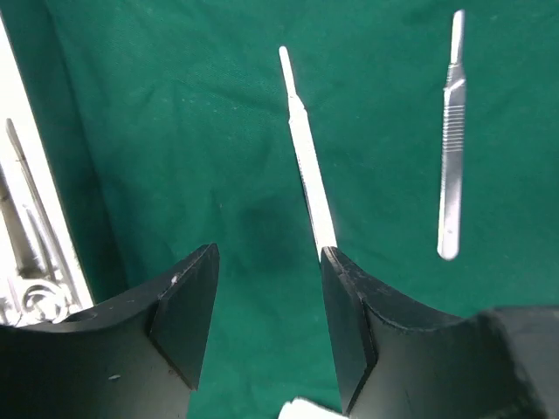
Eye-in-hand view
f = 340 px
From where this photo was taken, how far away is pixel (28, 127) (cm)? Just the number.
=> 12.7
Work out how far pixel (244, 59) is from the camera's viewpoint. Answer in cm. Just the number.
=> 16.1
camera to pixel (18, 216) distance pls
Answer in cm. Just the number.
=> 17.8
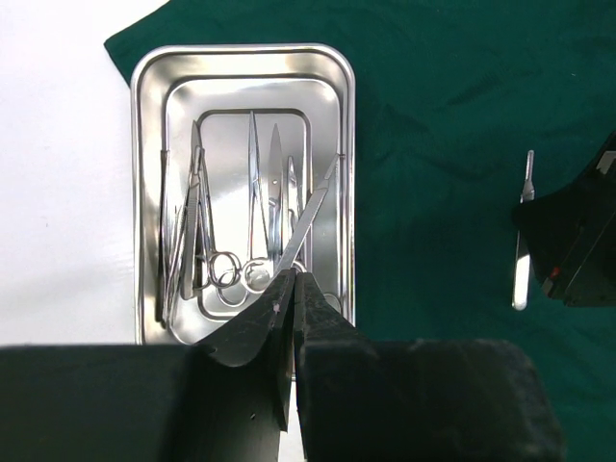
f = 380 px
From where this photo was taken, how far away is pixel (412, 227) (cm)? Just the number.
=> 30.8
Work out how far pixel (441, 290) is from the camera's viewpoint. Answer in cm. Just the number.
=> 30.9
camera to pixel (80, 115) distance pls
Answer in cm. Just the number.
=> 31.0
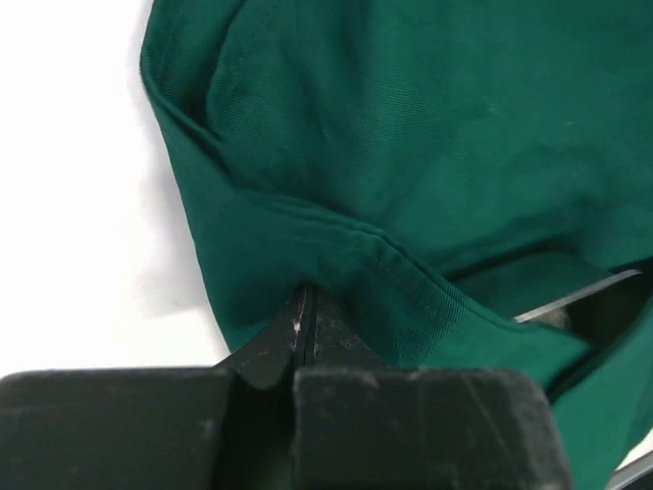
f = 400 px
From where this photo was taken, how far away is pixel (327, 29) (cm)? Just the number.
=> 12.5
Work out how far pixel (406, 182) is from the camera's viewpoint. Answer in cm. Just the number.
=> 15.9
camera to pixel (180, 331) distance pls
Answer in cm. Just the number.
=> 15.6
